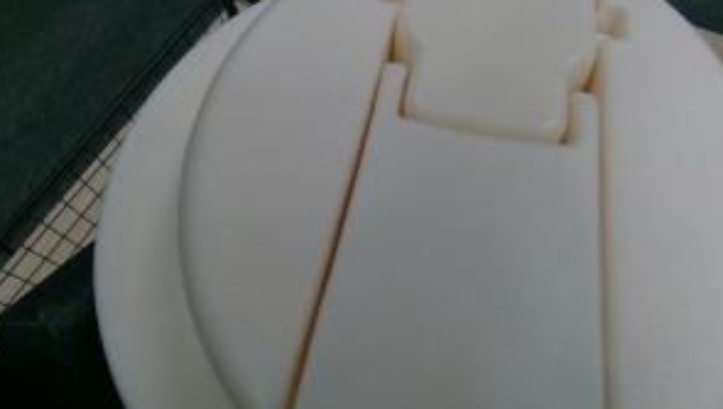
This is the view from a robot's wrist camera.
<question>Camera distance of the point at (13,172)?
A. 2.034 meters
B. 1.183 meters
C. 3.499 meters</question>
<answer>B</answer>
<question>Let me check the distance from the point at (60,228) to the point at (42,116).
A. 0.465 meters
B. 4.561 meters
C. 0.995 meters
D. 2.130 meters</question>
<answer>C</answer>
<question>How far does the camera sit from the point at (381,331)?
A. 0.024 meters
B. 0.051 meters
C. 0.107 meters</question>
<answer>B</answer>
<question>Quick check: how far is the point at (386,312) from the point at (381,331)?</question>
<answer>0.002 meters</answer>
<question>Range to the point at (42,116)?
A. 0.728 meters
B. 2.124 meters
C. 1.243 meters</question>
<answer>C</answer>
